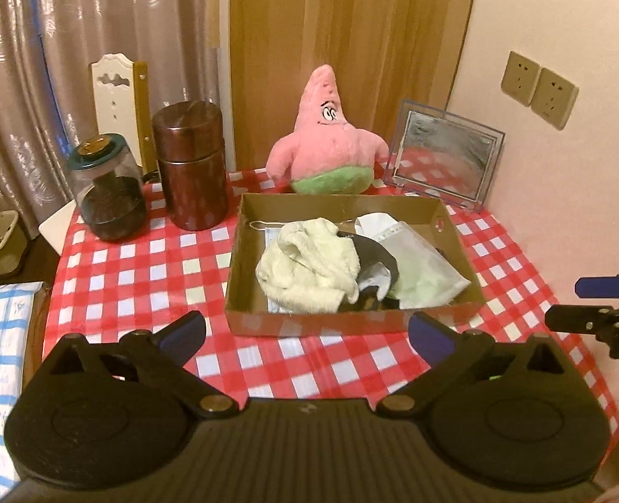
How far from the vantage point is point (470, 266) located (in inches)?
15.84

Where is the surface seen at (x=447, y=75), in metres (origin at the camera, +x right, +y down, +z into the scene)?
(0.317, -0.399, 0.578)

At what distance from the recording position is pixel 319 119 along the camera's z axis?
1.622 feet

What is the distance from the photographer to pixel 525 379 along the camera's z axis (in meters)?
0.06

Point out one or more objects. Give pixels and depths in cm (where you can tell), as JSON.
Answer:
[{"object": "face mask", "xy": [270, 231]}, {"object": "brown canister", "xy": [191, 166], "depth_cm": 41.6}, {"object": "cream towel", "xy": [312, 266], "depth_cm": 37.8}, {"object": "shallow cardboard box", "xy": [349, 325], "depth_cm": 36.8}, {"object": "dark cloth", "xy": [378, 258], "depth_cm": 38.6}, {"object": "framed mirror", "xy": [445, 158]}]

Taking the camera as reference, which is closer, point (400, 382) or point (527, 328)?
point (400, 382)

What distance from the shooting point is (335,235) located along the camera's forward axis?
1.406ft

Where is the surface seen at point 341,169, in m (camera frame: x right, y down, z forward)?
(0.053, -0.133, 0.493)

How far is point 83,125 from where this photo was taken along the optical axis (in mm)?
1077

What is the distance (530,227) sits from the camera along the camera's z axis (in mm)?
498

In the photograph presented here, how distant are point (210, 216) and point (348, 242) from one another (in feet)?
0.77

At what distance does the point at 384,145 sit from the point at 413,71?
193mm

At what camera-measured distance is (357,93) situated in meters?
0.56

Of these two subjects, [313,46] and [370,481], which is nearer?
[370,481]

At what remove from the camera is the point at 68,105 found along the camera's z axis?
0.97 metres

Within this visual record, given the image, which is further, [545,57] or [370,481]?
[545,57]

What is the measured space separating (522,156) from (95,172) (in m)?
0.74

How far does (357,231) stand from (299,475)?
0.48 metres
